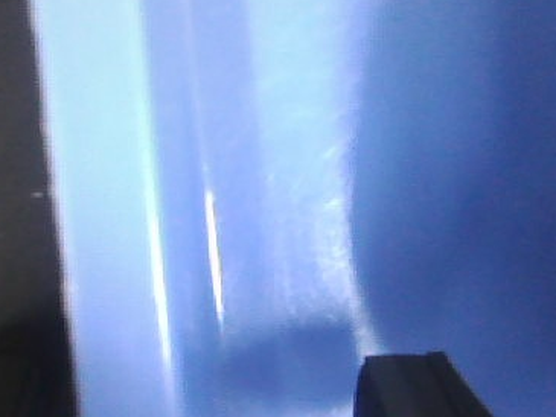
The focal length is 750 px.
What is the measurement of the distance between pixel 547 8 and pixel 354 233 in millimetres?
47

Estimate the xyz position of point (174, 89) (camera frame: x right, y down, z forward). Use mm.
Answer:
(-16, -19, 116)

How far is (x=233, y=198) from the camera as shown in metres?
0.130

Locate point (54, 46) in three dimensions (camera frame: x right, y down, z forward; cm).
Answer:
(-2.9, -2.1, 9.4)

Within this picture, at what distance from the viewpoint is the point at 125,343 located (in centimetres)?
10.0

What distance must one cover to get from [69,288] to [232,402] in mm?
45

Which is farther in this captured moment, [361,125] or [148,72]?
[361,125]

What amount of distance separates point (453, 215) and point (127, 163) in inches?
2.17

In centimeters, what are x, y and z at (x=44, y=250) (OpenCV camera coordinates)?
(-4.0, 0.7, 12.5)

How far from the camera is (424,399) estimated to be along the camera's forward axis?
9.8 centimetres

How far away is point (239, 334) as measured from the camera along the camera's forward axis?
131 mm

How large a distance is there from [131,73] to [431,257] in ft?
0.188

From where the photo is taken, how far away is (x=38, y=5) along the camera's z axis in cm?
9.3

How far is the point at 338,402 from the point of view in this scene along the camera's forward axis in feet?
0.420

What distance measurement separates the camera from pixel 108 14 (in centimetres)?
9.6

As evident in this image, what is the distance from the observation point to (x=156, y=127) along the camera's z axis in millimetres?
101

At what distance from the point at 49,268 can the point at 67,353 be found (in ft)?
0.049

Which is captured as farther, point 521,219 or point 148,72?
point 521,219

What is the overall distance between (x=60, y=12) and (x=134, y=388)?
0.166ft

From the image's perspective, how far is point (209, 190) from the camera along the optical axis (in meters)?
0.129
